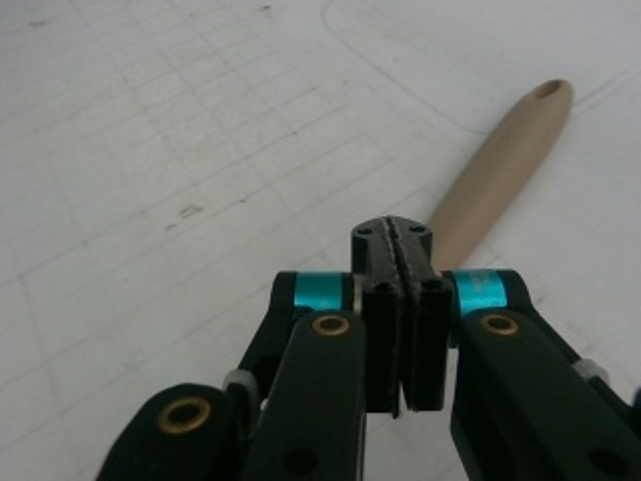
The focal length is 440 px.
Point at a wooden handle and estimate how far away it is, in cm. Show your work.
Location: (505, 161)
Opposite edges: (475, 154), (519, 188)
Apparent size = sqrt((519 - 475)^2 + (188 - 154)^2) = 56 px
Real size: about 2.2 cm
Depth = focal length * real size / apparent size = 440 * 2.2 / 56 = 17.3 cm
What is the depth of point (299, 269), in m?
0.153
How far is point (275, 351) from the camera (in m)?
0.069
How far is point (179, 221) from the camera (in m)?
0.168
